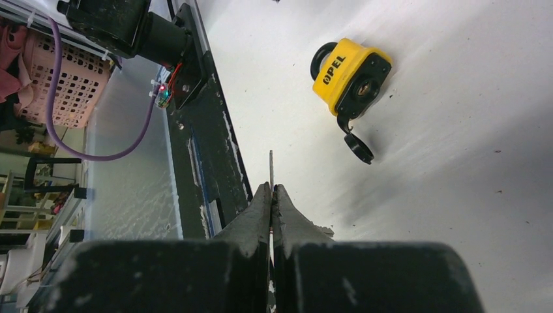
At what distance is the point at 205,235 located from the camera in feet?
0.976

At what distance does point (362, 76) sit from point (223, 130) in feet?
0.598

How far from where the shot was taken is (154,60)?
0.401m

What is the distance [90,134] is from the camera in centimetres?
75.6

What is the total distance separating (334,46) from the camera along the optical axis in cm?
21.8

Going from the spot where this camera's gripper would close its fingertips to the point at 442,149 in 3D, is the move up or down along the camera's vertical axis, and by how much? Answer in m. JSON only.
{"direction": "up", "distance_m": 0.021}

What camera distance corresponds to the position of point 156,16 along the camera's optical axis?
38.1cm

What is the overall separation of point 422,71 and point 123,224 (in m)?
0.474

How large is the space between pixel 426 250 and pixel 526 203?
0.462ft

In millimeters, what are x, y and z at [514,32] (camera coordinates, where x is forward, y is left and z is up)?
(149, -127, 66)

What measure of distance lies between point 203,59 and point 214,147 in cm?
14.2

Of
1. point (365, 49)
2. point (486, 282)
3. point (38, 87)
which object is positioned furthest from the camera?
point (38, 87)

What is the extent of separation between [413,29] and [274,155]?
143mm

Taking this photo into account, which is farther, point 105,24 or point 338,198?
point 105,24

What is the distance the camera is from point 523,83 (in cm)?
14.2

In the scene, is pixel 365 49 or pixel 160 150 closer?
pixel 365 49

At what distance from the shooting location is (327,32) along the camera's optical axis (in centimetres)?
24.2

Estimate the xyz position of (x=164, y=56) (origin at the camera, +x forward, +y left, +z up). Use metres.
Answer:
(0.400, 0.157, 0.144)

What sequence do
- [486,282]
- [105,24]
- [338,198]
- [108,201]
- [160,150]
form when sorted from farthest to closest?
1. [108,201]
2. [160,150]
3. [105,24]
4. [338,198]
5. [486,282]

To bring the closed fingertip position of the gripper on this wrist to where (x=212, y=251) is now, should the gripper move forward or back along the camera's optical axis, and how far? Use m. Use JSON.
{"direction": "back", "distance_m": 0.116}

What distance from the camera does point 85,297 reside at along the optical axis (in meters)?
0.030

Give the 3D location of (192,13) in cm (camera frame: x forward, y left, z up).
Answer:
(45.0, 13.3, 23.2)

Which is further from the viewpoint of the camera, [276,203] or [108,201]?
[108,201]

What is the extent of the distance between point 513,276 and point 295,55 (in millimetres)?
222

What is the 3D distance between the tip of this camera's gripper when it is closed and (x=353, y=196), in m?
0.072

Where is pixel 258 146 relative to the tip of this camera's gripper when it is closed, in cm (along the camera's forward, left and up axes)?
(12.4, 1.4, 2.8)

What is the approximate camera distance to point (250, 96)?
29.9 centimetres
